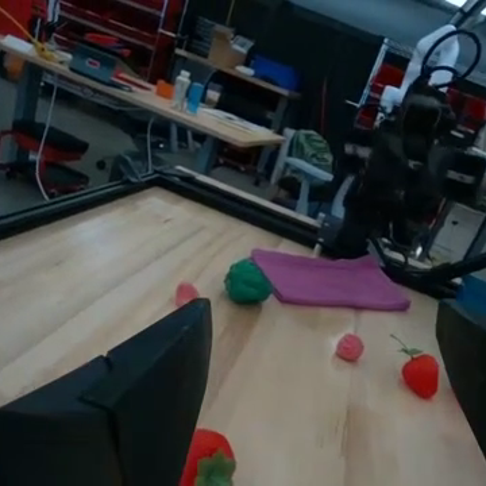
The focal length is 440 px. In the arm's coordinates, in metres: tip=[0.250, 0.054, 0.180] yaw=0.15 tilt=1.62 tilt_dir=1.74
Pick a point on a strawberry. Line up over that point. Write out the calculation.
Strawberry: at (420, 371)
Going straight down, the gripper lands: below the image
Offset right in the image ≈ 0.190 m
Offset up in the image ≈ 0.296 m
Image right, in the arm's axes = (cos(yaw), sin(yaw)) = (cos(0.15), sin(0.15)) = (0.989, 0.149)
Image up, in the arm's axes = (-sin(yaw), cos(yaw)) = (-0.149, 0.989)
Move = offset right × image right + offset up × image up = 0.190 × (0.989, 0.149) + 0.296 × (-0.149, 0.989) = (0.144, 0.321) m
Goal = tip + move = (0.250, 0.054) + (0.144, 0.321) = (0.394, 0.375) m
Length of the move = √(0.144² + 0.321²) = 0.352 m
Lined up before moving (within 0.02 m)? 0.352 ≥ 0.02, so no
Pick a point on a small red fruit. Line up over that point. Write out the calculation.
Small red fruit: at (351, 346)
Going straight down, the gripper lands: below the image
Offset right in the image ≈ 0.122 m
Offset up in the image ≈ 0.324 m
Image right, in the arm's axes = (cos(yaw), sin(yaw)) = (cos(0.15), sin(0.15)) = (0.989, 0.149)
Image up, in the arm's axes = (-sin(yaw), cos(yaw)) = (-0.149, 0.989)
Move = offset right × image right + offset up × image up = 0.122 × (0.989, 0.149) + 0.324 × (-0.149, 0.989) = (0.072, 0.339) m
Goal = tip + move = (0.250, 0.054) + (0.072, 0.339) = (0.322, 0.393) m
Length of the move = √(0.072² + 0.339²) = 0.347 m
Lined up before moving (within 0.02 m)? 0.347 ≥ 0.02, so no
